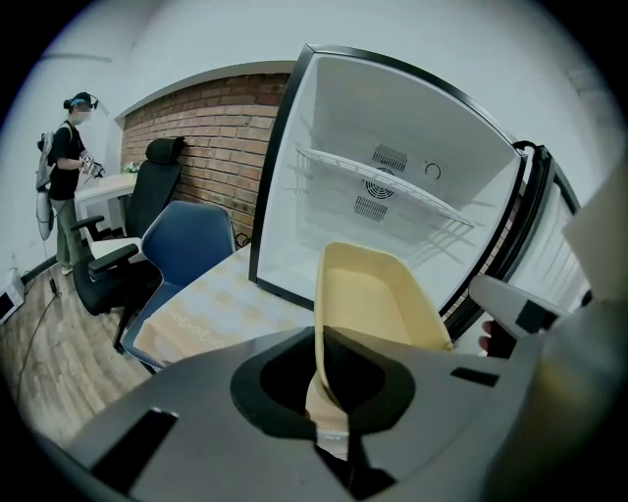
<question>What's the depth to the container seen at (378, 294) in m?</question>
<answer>0.177 metres</answer>
